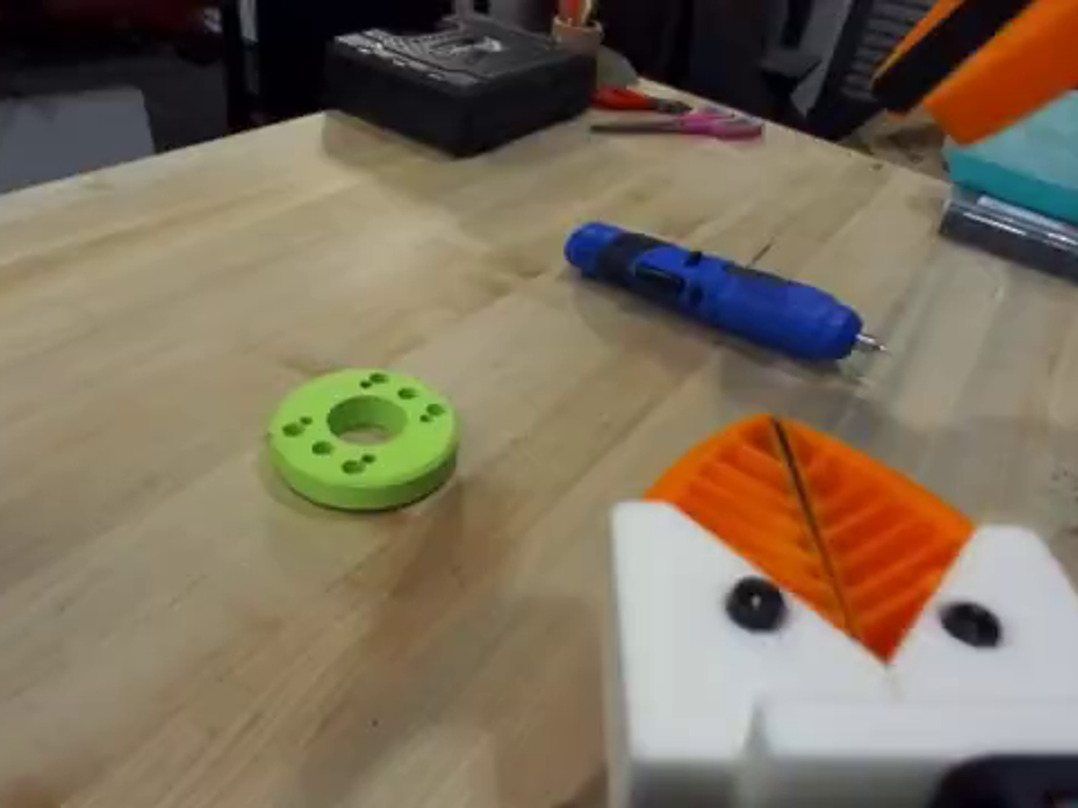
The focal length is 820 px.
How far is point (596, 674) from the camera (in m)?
0.328
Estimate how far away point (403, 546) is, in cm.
36.6
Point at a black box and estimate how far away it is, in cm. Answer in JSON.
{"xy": [463, 86], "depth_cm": 69.3}
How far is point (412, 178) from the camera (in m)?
0.675
